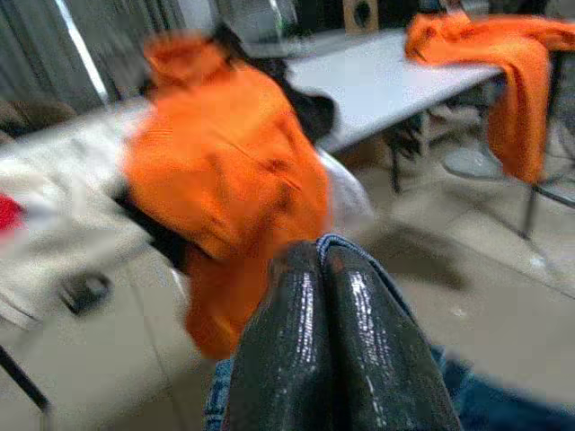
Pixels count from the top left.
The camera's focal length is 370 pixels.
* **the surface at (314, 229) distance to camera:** 42 centimetres.
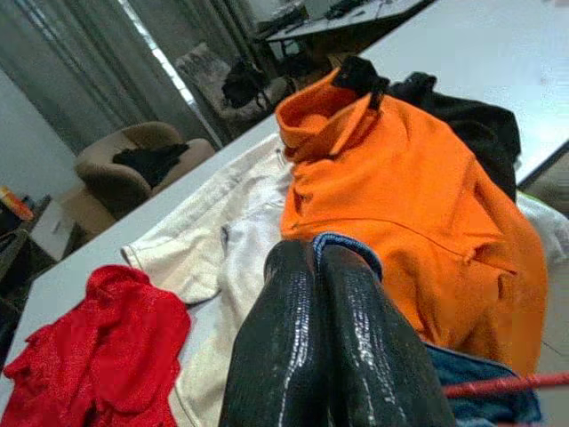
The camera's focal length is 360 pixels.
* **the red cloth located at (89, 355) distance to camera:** 44 centimetres.
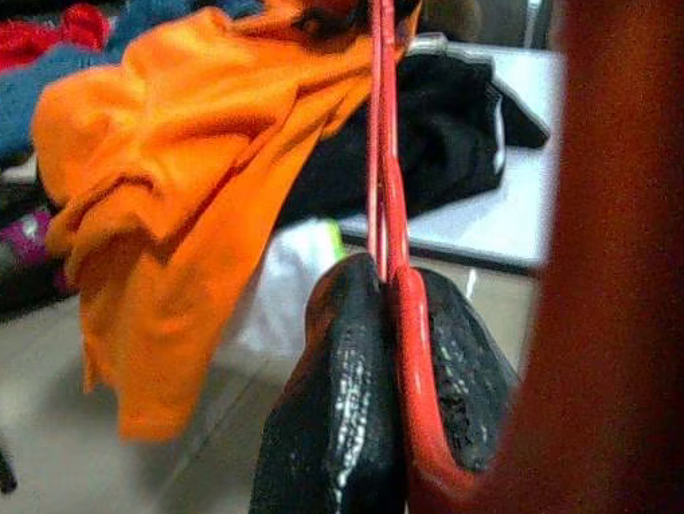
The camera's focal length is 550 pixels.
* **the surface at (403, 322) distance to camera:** 7 centimetres.
